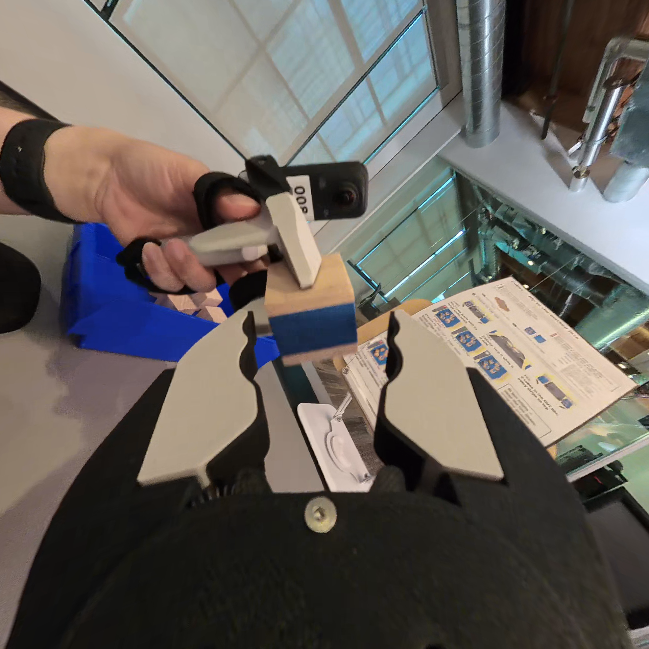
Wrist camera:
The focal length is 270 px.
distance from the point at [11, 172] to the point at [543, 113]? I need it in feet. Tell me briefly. Straight line: 13.0 feet.
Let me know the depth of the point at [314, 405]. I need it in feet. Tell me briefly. Approximately 2.0 feet.
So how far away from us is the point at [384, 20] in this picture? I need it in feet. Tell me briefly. Looks like 7.7 feet.
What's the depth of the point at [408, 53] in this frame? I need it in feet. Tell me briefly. It's 8.6 feet away.
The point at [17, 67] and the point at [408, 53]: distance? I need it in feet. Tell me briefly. ~9.9 feet
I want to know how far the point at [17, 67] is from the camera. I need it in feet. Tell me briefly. Close to 5.4 feet.
